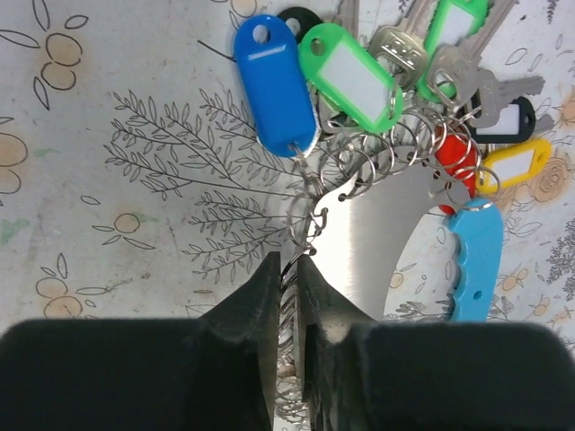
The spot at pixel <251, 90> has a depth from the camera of 121 mm.
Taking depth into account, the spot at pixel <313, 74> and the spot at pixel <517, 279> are 188 mm apart.
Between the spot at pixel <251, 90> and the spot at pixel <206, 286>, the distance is 81 mm.
